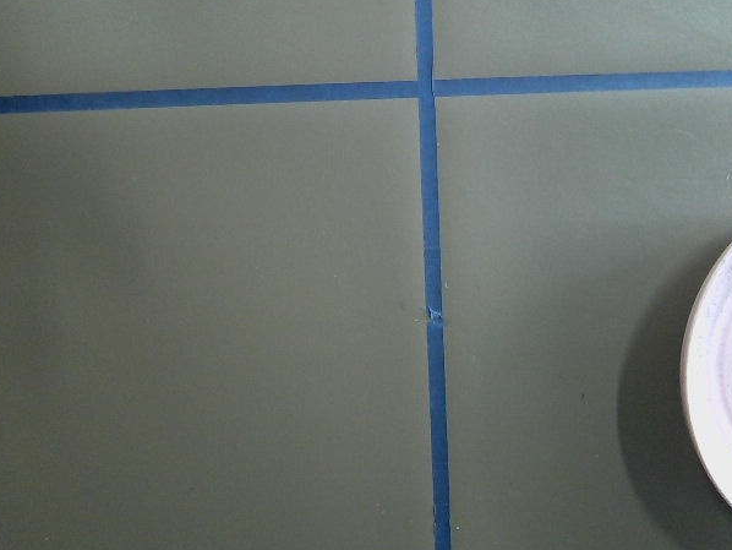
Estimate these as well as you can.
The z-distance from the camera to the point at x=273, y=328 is 33.7 cm.
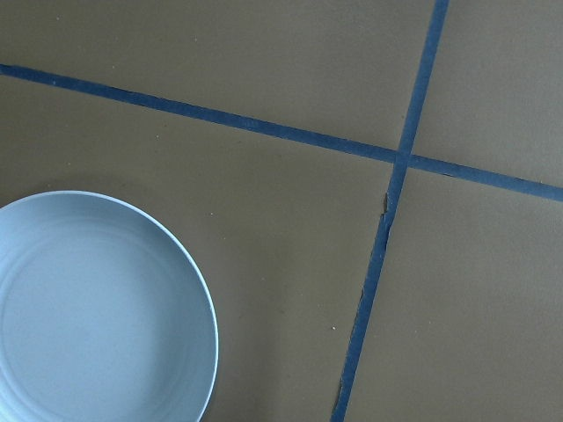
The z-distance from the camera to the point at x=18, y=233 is 31.4 cm.
